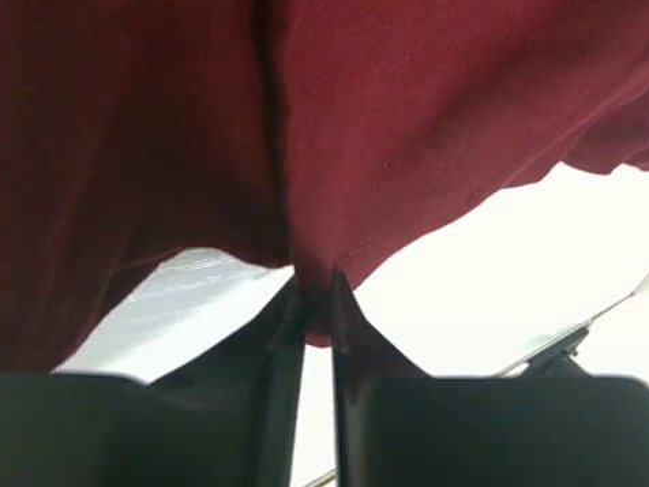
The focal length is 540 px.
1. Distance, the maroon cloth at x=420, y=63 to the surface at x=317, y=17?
37 mm
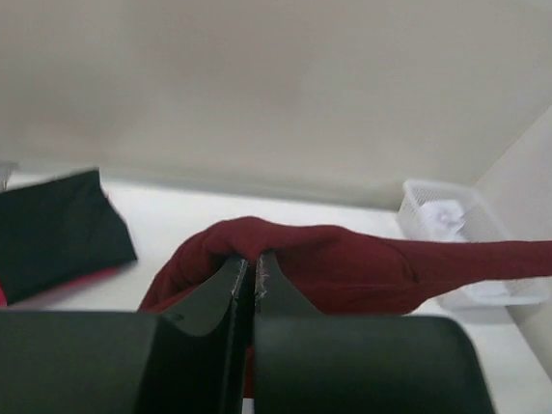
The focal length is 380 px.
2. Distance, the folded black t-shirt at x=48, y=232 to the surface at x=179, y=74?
339 mm
